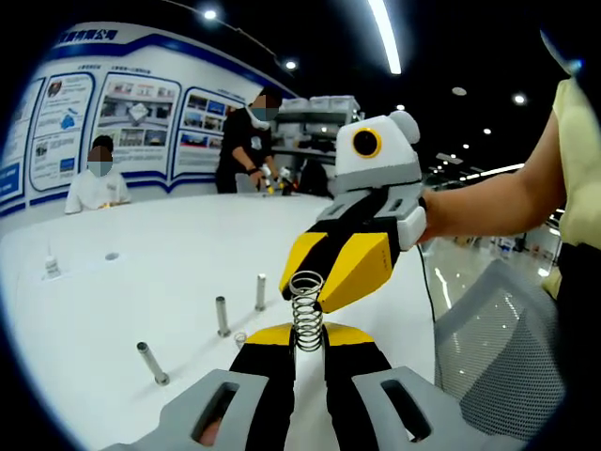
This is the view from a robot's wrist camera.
depth reading for pixel 151,141 (m) = 1.46
camera-to-pixel 382,77 distance (m) = 2.55
camera range to pixel 228,266 (m) = 0.38
